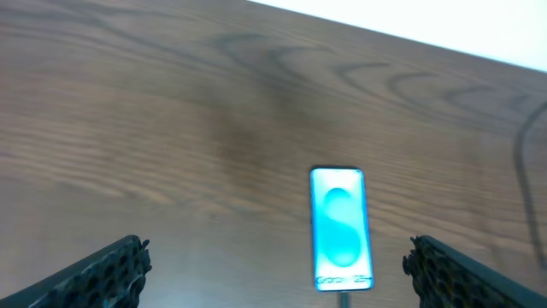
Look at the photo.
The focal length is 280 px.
<question>distance left right from fingers to the phone at pixel <343, 251>?
(A) right 86 millimeters (B) left 86 millimeters</question>
<answer>A</answer>
<question>How far is the phone at pixel <343, 251> from me, looking through this camera?
(A) 692 millimeters (B) 355 millimeters</question>
<answer>B</answer>
